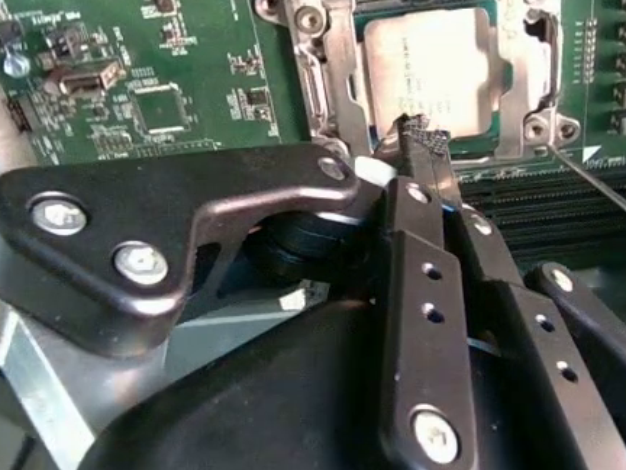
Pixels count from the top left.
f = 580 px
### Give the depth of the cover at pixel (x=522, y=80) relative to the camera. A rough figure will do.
Somewhere near 17 centimeters.

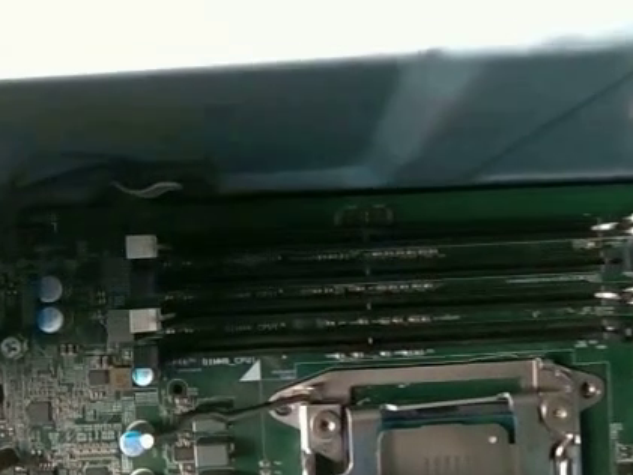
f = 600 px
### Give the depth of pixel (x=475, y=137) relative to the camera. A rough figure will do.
Somewhere near 12 centimeters.

